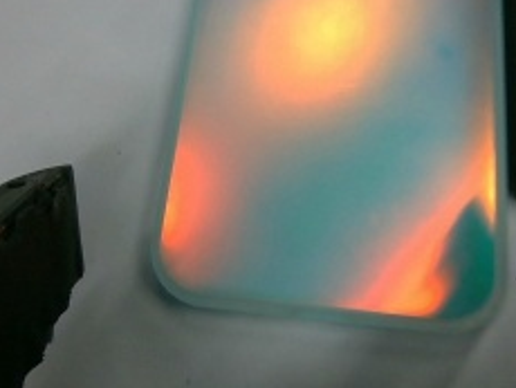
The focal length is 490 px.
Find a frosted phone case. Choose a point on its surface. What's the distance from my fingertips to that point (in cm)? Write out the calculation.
Where the fingertips would meet: pixel (297, 205), depth ≈ 11.4 cm
Frosted phone case: pixel (330, 220), depth ≈ 11.2 cm
Forward = object depth - fingertip depth = 11.2 - 11.4 = -0.2 cm
Right of the fingertips ≈ 0.8 cm
Down from the fingertips ≈ 0.3 cm
Total distance = sqrt(forward^2 + right^2 + down^2) = sqrt((-0.2)^2 + 0.8^2 + 0.3^2) = 0.9 cm
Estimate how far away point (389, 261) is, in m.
0.11
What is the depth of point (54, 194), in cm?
8.1
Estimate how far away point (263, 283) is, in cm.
10.9
